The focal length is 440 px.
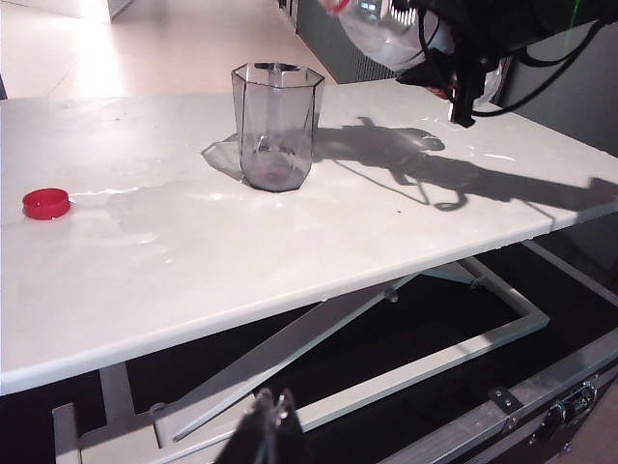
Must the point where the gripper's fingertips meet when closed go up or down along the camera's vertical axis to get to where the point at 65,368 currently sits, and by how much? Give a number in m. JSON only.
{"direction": "down", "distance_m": 0.039}

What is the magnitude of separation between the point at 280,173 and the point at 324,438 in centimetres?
29.9

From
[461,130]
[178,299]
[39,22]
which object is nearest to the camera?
[178,299]

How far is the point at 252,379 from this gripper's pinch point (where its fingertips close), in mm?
433

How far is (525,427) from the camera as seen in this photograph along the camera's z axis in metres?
0.583

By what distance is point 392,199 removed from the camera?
43.8cm

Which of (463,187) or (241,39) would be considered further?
(241,39)

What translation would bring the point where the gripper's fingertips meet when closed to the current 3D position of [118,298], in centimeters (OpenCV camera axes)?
(-12.3, 0.5, 19.8)

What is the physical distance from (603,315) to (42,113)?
0.855m

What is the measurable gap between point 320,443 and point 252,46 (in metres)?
4.208

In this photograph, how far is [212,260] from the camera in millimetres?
334

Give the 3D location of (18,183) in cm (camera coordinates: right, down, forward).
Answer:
(-27.3, -4.6, 40.3)

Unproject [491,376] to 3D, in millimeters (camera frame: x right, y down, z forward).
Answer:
(230, 190, 584)

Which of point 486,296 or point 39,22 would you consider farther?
point 39,22

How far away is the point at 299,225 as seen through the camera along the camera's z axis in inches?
15.14

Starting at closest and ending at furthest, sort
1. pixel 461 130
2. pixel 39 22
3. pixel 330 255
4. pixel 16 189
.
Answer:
pixel 330 255 → pixel 16 189 → pixel 461 130 → pixel 39 22

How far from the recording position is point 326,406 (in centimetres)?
51.4

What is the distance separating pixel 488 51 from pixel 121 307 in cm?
35.6

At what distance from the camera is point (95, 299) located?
290 millimetres

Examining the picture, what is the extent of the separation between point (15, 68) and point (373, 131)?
132.88 inches

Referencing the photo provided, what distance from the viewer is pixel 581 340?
25.71 inches

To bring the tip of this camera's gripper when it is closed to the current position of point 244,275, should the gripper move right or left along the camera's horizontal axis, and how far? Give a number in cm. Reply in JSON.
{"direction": "left", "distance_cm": 4.4}

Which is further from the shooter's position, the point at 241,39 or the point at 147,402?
the point at 241,39

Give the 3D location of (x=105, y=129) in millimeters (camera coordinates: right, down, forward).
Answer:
(-249, -123, 519)

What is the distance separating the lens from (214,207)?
397 millimetres

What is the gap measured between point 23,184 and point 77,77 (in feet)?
10.080

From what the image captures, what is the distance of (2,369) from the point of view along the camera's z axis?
0.239m
